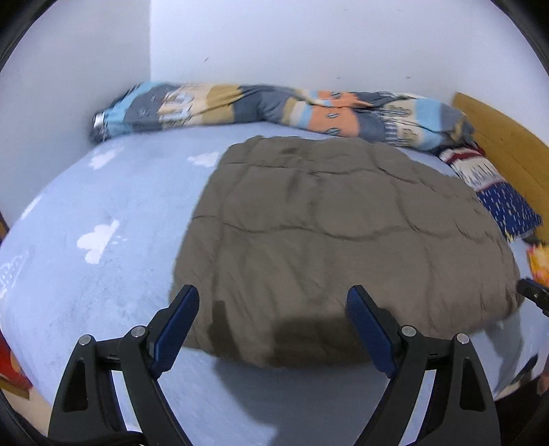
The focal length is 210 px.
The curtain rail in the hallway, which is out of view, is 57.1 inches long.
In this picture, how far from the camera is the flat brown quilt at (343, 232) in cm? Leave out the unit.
17.8
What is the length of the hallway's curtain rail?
The hallway's curtain rail is 57.1 inches long.
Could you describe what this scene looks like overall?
A brown quilted item is spread out over a light blue sheet with white shapes on it. Behind it lies a long bundle of patterned fabric in blue, orange and yellowish tones, against a pale wall. Two black gripper fingers reach in from the bottom of the photo.
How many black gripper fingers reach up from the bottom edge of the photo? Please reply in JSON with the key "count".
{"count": 2}
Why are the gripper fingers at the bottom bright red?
They aren't red; they're black.
